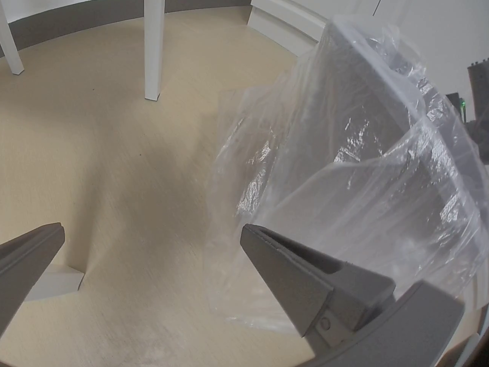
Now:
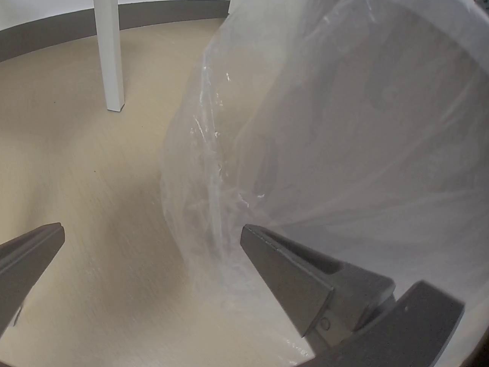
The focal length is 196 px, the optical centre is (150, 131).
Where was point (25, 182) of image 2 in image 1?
[77, 164]
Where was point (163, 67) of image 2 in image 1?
[191, 58]
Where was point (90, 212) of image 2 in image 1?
[140, 190]
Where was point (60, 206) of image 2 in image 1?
[112, 185]
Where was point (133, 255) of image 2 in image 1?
[179, 226]
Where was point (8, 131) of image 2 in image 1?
[52, 116]
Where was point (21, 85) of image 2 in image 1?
[56, 71]
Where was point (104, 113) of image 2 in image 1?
[142, 102]
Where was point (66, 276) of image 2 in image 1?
[123, 245]
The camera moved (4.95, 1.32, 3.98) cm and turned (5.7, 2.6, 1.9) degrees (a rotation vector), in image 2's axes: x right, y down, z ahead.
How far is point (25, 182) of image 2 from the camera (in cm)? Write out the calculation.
Same point in image 1: (77, 164)
Lens distortion: too large to triangulate
Depth ≈ 24.0 cm
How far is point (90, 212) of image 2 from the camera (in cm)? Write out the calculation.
Same point in image 1: (140, 190)
Lens distortion: too large to triangulate
Depth ≈ 22.0 cm
